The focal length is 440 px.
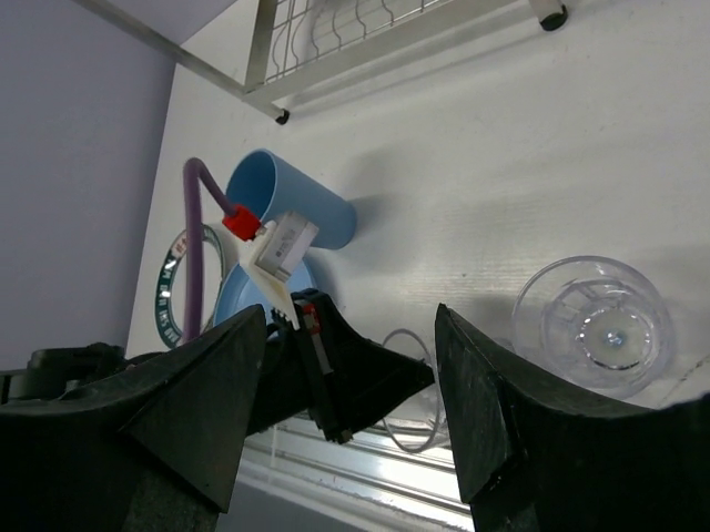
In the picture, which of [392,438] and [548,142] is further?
[392,438]

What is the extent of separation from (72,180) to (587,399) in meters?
0.962

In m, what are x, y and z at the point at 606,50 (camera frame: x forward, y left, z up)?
(0.360, -0.203, 0.179)

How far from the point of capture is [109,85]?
88.0 centimetres

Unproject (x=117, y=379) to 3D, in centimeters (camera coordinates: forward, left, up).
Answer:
(8.5, 4.9, -2.3)

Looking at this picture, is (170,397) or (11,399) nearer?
(170,397)

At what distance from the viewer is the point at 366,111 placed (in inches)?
20.89

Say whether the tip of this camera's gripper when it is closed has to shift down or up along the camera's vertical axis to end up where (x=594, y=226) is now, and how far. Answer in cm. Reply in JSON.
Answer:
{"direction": "up", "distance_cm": 4.8}

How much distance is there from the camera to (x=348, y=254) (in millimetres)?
500

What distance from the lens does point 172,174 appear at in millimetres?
844

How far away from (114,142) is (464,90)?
752mm

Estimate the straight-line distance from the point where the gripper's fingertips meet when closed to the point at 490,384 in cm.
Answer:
7.2

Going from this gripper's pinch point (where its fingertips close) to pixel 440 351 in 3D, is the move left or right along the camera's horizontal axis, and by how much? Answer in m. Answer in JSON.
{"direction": "right", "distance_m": 0.029}

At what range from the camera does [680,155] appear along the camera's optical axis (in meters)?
0.311

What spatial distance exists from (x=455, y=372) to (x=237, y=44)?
2.704 feet

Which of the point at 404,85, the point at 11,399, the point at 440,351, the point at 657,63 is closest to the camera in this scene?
the point at 440,351

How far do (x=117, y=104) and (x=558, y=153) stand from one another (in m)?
0.883

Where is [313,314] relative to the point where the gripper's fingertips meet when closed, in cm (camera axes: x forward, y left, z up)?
(13.5, 2.8, -1.4)

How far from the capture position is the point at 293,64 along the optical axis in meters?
0.649

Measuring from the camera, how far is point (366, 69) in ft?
1.792

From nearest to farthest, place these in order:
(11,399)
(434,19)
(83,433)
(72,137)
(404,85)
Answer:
1. (83,433)
2. (11,399)
3. (434,19)
4. (404,85)
5. (72,137)

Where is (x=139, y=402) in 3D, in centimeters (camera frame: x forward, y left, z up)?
(7.0, 3.7, -2.3)

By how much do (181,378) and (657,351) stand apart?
320 mm

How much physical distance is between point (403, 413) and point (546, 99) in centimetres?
31.7

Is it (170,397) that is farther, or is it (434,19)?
(434,19)

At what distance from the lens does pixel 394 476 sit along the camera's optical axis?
0.405 meters

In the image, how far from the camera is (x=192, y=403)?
0.088m
